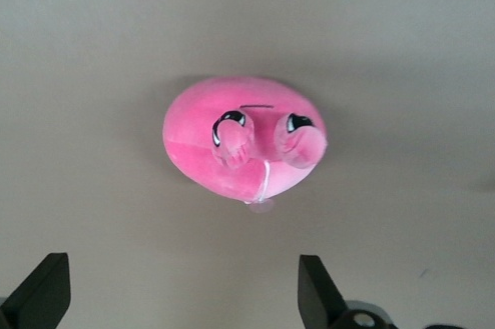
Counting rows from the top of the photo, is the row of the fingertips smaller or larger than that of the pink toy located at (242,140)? The row number is larger for the fingertips.
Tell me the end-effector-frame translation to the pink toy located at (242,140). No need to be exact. Go 4 centimetres to the right, 4 centimetres up and 19 centimetres forward.
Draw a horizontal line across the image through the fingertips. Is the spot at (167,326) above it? Nope.
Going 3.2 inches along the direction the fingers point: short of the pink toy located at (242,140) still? yep
